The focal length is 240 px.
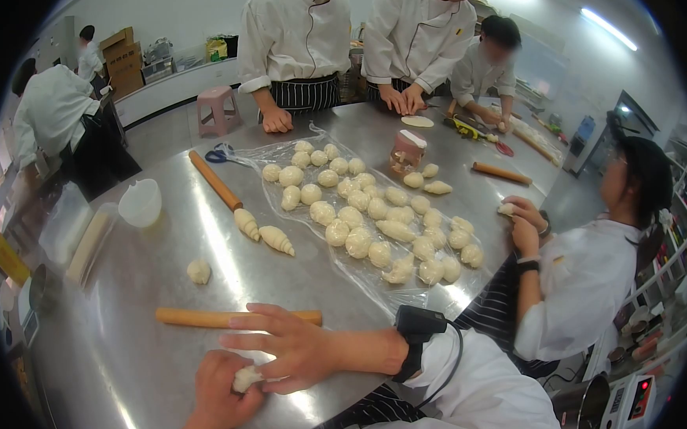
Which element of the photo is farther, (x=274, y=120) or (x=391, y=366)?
(x=274, y=120)

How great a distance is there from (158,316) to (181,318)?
59 millimetres

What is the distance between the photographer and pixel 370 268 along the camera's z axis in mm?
435

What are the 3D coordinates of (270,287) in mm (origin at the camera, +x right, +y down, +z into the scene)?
(-129, 129, 398)

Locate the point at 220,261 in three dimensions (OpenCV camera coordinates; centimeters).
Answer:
(-23.2, 8.6, 40.6)

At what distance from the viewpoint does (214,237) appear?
432 mm

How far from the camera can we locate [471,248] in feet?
1.523

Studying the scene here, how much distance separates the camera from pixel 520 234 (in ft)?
1.620

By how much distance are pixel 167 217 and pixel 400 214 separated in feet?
1.745

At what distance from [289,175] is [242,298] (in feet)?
0.971

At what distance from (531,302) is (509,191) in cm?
39.4

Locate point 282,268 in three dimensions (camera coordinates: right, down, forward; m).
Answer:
(-0.112, 0.098, 0.425)

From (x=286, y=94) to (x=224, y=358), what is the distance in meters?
0.790

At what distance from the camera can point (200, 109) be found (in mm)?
1717

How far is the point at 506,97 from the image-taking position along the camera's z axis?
0.986m

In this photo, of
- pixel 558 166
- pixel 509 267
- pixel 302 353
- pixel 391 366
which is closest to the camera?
pixel 302 353

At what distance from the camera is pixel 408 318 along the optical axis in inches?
11.11

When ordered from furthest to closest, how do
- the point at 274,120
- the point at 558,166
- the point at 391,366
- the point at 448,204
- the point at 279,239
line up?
the point at 558,166
the point at 274,120
the point at 448,204
the point at 279,239
the point at 391,366

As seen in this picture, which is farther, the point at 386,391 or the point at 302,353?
the point at 386,391

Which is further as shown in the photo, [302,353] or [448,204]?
[448,204]

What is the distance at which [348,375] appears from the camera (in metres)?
0.309

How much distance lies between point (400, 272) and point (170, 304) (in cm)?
43.3

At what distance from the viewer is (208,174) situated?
0.529 m
